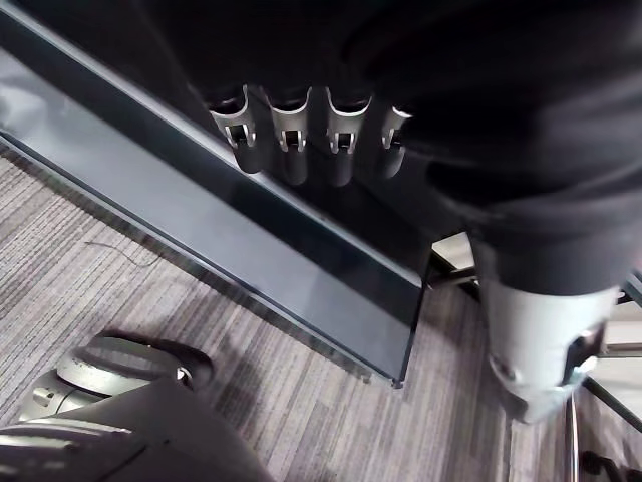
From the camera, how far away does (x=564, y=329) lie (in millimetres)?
84

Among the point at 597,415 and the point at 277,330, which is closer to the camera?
the point at 277,330

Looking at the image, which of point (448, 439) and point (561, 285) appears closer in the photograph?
point (561, 285)

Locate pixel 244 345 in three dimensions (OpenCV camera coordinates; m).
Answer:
(-0.166, 0.186, 0.593)

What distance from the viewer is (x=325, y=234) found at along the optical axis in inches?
23.43

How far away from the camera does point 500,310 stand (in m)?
0.09

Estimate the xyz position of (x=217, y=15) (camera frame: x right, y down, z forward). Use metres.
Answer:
(-0.023, -0.047, 0.061)

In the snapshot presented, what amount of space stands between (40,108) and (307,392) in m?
0.63

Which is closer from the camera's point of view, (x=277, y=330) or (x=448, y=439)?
(x=277, y=330)

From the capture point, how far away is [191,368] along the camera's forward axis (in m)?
0.53

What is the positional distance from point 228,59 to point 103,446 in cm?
17.1

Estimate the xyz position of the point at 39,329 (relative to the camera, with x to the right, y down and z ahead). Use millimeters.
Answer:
(-426, 117, 446)

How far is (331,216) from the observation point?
61.5 cm

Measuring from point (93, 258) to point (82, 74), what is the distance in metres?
0.28

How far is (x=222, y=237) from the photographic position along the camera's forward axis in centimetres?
49.4

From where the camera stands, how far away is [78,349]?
17.29 inches

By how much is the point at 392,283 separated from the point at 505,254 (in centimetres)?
56.8

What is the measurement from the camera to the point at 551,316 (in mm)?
82

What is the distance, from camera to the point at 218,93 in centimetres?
9.1

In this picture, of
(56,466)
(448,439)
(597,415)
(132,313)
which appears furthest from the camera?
(597,415)

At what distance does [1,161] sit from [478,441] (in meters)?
1.15

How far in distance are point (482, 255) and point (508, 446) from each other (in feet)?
3.36

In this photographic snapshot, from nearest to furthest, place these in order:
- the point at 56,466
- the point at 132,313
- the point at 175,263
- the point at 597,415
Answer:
the point at 56,466, the point at 132,313, the point at 175,263, the point at 597,415
